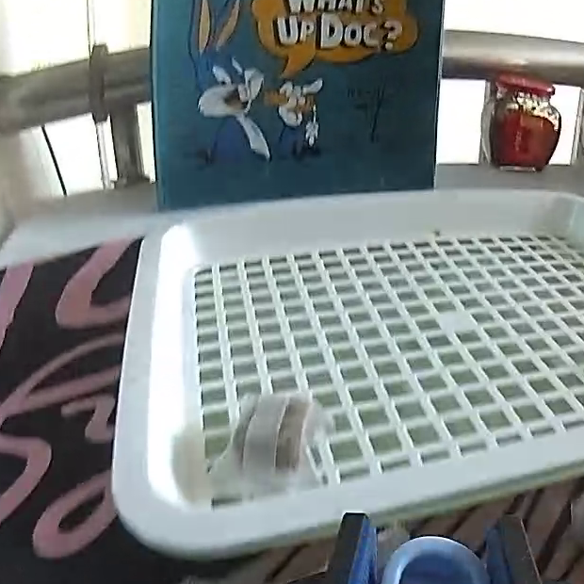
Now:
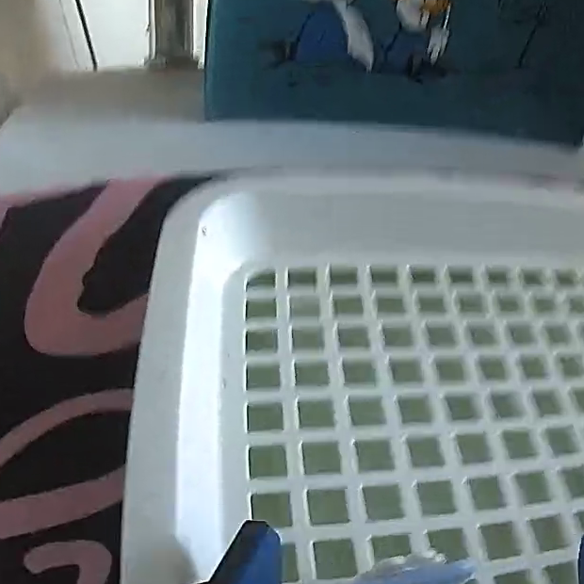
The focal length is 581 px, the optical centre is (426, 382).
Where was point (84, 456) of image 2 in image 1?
[98, 364]
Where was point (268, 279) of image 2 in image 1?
[207, 271]
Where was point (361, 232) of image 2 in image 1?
[263, 238]
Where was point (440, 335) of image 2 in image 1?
[317, 291]
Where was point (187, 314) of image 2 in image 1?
[159, 270]
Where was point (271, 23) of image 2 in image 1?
[196, 137]
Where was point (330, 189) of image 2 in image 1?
[239, 216]
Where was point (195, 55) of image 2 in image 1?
[146, 172]
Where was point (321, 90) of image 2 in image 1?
[237, 180]
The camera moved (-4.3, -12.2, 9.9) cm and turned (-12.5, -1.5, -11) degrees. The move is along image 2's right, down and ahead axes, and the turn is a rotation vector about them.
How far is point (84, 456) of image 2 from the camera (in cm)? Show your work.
Match in image 1: (98, 364)
Lens distortion: too large to triangulate
Estimated depth ≈ 15.9 cm
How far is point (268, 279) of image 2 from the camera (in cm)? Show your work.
Match in image 1: (207, 271)
Lens distortion: too large to triangulate
Estimated depth ≈ 21.0 cm
